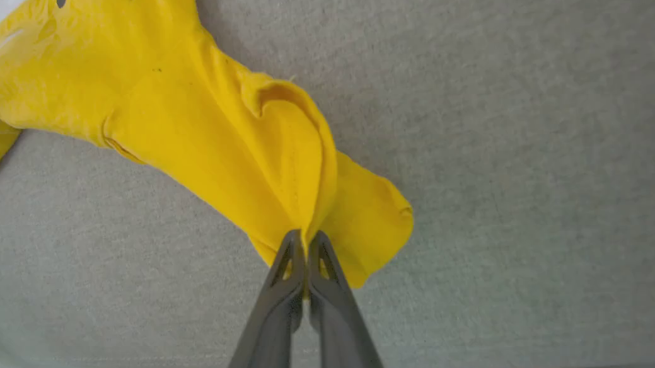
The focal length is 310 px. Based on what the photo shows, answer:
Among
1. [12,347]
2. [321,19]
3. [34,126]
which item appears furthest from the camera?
[12,347]

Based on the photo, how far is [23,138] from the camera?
189 mm

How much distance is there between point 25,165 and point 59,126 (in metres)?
0.080

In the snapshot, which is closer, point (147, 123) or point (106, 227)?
point (147, 123)

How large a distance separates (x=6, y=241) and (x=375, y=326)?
0.270 metres

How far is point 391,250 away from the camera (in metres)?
0.109

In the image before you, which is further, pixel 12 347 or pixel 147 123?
pixel 12 347

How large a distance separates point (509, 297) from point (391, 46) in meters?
0.095

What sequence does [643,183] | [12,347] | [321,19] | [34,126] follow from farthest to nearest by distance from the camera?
1. [12,347]
2. [34,126]
3. [321,19]
4. [643,183]

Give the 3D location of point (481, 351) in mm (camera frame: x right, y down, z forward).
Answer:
(55, 60, 111)

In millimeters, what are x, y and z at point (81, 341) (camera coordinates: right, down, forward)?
(-164, 105, 187)

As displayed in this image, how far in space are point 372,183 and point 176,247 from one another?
0.105 metres

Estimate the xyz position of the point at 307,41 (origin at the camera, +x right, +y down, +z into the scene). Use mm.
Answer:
(-8, -56, 123)

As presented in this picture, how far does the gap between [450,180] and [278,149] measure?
61 mm

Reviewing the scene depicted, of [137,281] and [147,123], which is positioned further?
[137,281]

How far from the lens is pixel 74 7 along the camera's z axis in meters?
0.145

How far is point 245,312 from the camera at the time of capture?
0.457 feet

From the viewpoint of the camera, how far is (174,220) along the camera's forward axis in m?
0.149

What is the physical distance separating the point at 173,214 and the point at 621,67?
17.8 cm

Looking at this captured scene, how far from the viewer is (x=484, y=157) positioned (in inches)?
4.14

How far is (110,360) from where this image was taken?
178 millimetres

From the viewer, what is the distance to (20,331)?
213 millimetres

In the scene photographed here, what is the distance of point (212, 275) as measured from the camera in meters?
0.143
